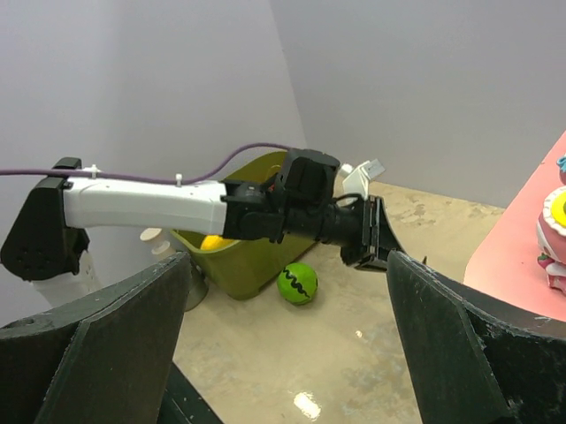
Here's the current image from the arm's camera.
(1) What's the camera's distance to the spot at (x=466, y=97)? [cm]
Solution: It's about 70.3 centimetres away.
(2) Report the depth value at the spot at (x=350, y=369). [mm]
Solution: Close to 573 millimetres.
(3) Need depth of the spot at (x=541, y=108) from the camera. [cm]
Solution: It's roughly 61.8 centimetres from the lens.
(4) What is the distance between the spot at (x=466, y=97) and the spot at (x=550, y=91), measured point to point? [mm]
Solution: approx 143 millimetres
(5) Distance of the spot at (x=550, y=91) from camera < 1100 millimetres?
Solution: yep
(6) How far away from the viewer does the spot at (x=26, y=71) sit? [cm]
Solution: Roughly 62.8 centimetres from the viewpoint.
